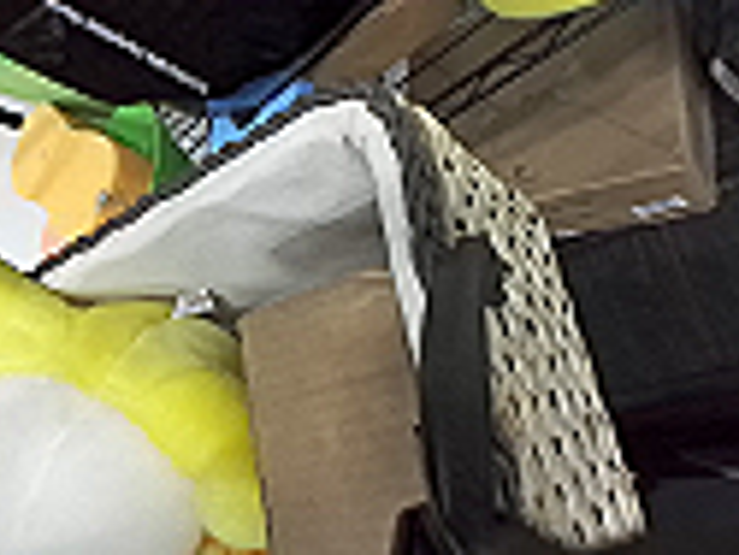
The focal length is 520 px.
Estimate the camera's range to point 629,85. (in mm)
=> 530 millimetres.
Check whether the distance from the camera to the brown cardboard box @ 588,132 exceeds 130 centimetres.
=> No.
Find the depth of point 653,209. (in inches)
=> 22.8 inches.
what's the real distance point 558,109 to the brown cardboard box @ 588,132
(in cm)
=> 5.0 centimetres.
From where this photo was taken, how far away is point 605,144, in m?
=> 0.536 metres.
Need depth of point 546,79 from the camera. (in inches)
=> 23.5 inches.
